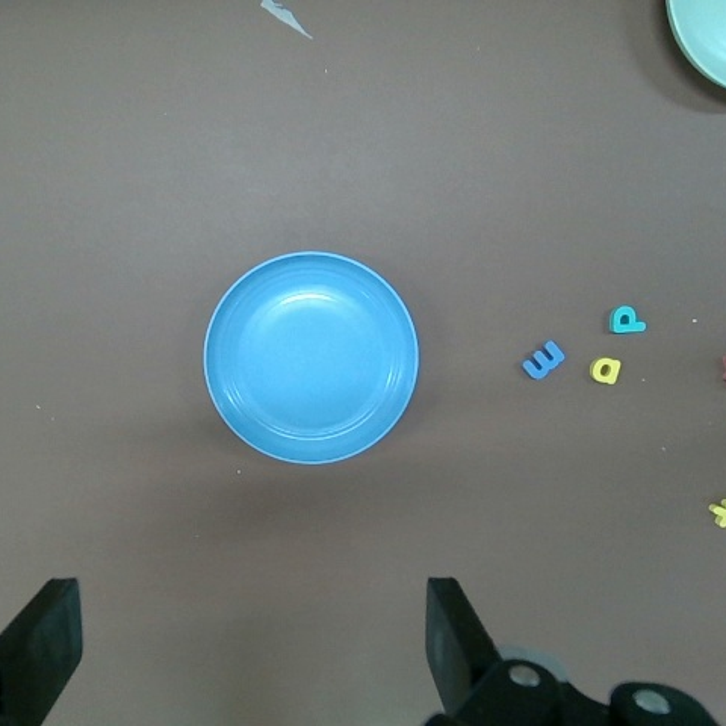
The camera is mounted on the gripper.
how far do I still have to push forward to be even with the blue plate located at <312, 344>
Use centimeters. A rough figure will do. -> 40 cm
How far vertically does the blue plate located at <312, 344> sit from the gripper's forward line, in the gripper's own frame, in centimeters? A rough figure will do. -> up: 5 cm
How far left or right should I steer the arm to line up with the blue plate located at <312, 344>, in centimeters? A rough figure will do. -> right: 3 cm
